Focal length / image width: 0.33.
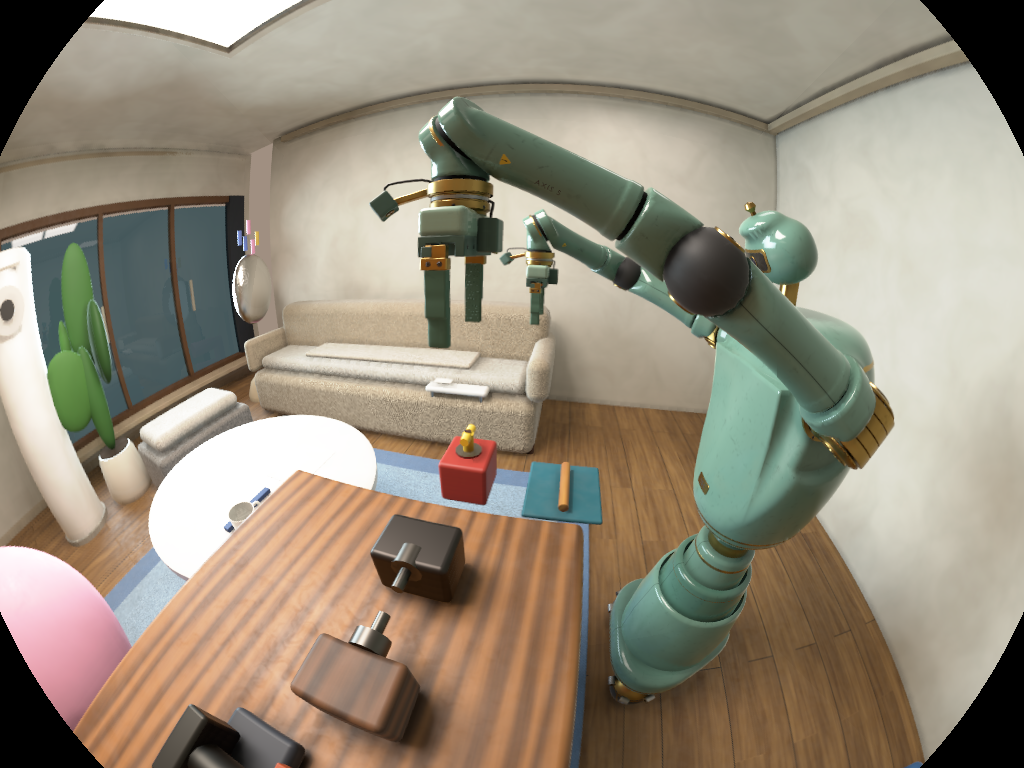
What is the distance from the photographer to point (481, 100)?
217.5cm

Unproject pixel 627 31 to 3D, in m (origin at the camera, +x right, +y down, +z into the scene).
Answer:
(0.700, -2.138, 1.150)

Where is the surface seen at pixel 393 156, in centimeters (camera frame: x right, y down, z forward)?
(-108.2, -207.8, 246.8)

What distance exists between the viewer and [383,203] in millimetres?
299

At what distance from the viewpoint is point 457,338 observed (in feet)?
8.33

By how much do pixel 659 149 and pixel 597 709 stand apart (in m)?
3.47

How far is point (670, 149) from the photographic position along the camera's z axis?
6.891 feet

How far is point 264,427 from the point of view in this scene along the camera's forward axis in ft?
4.58

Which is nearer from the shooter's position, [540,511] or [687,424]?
[540,511]

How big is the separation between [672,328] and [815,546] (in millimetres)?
2075

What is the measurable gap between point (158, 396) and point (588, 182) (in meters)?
4.15

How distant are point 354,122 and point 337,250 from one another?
53.19 inches

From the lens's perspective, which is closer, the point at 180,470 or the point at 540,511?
the point at 540,511

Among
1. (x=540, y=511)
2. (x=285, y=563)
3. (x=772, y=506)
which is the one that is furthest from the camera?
(x=540, y=511)

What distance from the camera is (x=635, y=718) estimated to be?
0.70 meters

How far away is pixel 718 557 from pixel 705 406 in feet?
8.68

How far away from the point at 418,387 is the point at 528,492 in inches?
64.25

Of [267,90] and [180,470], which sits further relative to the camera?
[267,90]

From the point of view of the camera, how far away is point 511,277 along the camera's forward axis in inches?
108.76

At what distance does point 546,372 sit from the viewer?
2.02 metres

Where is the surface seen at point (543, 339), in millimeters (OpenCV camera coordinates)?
(228, -323, 2428)

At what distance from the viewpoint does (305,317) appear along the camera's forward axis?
269.6 centimetres

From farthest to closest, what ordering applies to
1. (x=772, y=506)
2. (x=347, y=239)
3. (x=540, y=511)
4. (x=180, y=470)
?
(x=347, y=239), (x=180, y=470), (x=540, y=511), (x=772, y=506)
